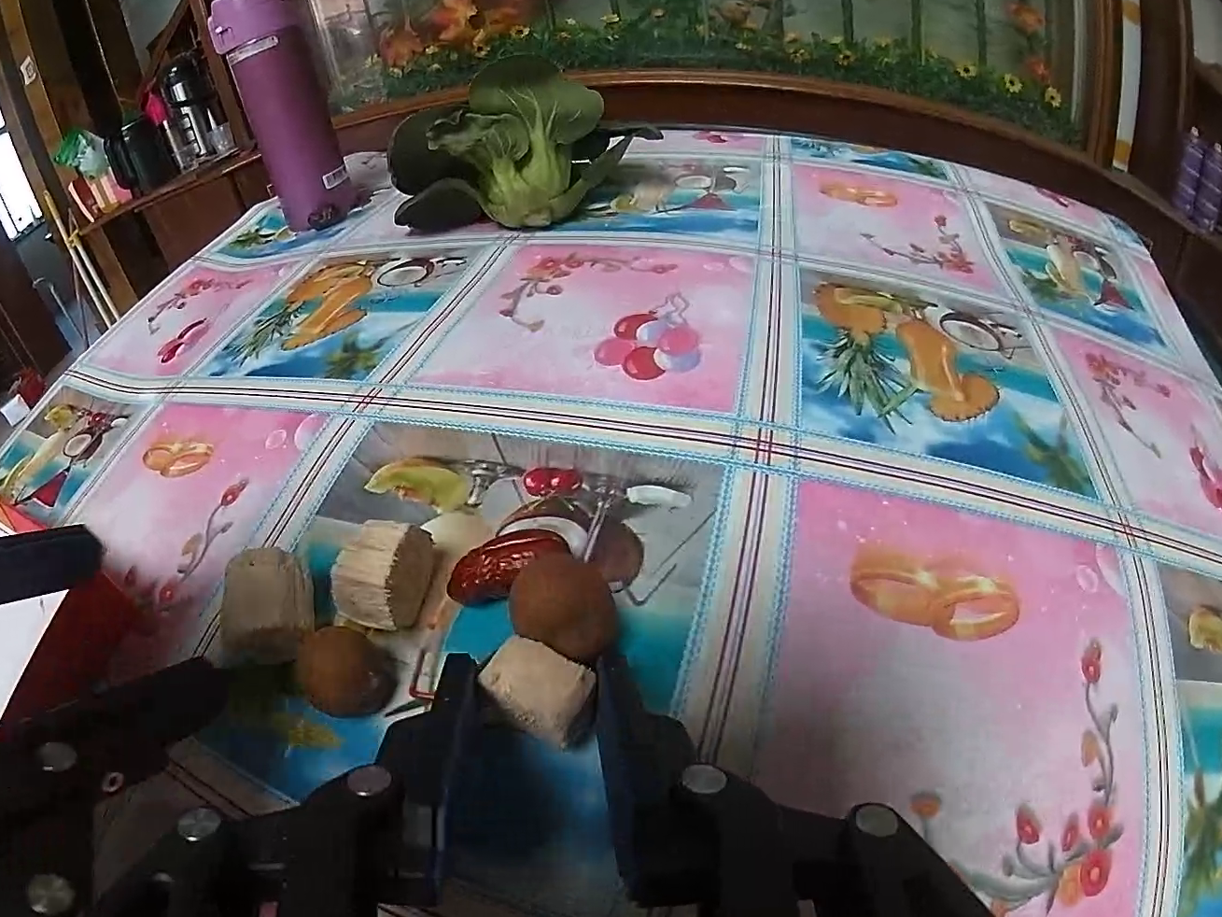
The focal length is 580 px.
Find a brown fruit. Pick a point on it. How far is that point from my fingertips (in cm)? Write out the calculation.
Where the fingertips would meet: at (540, 680), depth ≈ 12.9 cm
Brown fruit: at (564, 606), depth ≈ 12.1 cm
Ahead = object depth - fingertip depth = 12.1 - 12.9 = -0.8 cm
Right of the fingertips ≈ 0.5 cm
Down from the fingertips ≈ -1.9 cm
Distance = √(ahead² + right² + down²) = √((-0.8)² + 0.5² + (-1.9)²) = 2.1 cm
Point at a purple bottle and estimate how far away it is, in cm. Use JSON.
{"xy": [287, 125], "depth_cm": 33.4}
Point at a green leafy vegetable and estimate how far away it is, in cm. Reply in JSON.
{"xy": [529, 139], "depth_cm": 26.5}
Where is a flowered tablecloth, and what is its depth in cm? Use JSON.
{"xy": [963, 639], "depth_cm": 11.6}
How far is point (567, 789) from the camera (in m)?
0.115
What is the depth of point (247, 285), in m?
0.342
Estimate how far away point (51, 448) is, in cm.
25.7
